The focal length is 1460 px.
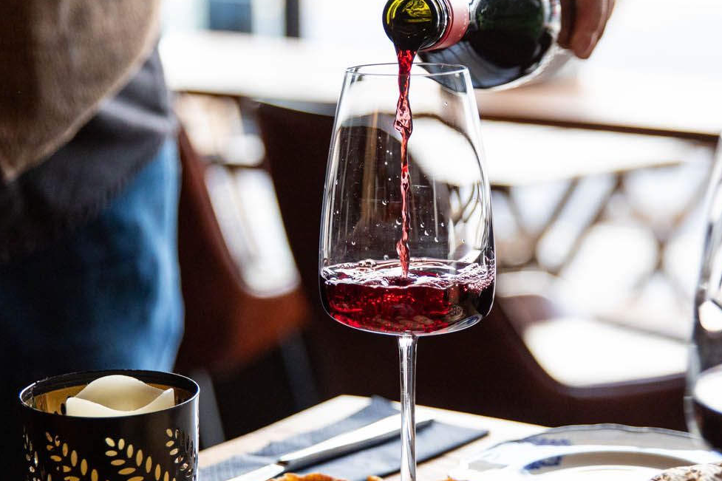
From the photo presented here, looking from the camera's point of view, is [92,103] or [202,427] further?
[202,427]

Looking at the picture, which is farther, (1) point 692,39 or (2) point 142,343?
(1) point 692,39

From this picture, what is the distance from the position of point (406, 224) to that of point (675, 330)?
180cm

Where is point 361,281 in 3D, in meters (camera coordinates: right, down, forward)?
(0.00, 0.03, 0.96)

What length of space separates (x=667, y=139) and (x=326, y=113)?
103cm

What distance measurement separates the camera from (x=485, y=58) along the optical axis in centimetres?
120

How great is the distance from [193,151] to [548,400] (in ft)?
2.83

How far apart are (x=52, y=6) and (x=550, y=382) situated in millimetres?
1177

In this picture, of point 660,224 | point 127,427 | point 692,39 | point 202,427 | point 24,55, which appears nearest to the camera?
point 127,427

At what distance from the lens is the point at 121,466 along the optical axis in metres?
0.88

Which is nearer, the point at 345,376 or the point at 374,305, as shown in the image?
the point at 374,305

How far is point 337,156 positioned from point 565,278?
10.8ft

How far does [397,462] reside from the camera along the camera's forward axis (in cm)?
112

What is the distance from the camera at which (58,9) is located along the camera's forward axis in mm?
1276

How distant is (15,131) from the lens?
4.15ft

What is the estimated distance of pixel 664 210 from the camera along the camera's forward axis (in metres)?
4.08

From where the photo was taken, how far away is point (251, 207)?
4.50m

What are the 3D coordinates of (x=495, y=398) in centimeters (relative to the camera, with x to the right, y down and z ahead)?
(21, 25, 227)

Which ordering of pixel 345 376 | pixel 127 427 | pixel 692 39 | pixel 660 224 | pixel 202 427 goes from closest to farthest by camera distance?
pixel 127 427 < pixel 345 376 < pixel 202 427 < pixel 660 224 < pixel 692 39

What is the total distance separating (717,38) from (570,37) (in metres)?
6.69

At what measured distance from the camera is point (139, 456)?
885 mm

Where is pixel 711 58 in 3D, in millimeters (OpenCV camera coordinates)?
(1822, -944, 7576)

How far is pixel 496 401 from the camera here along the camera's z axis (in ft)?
7.45
